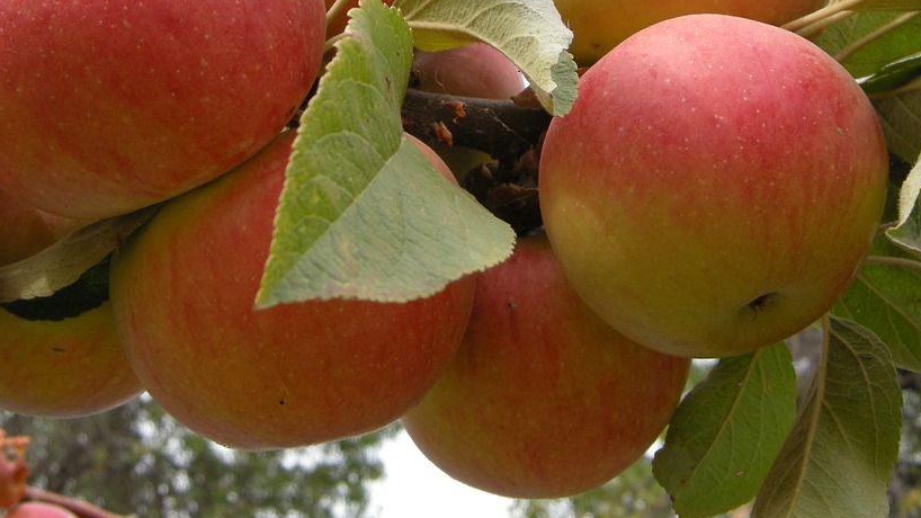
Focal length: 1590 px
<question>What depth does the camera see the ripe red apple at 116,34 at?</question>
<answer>I'd estimate 26.9 centimeters.</answer>
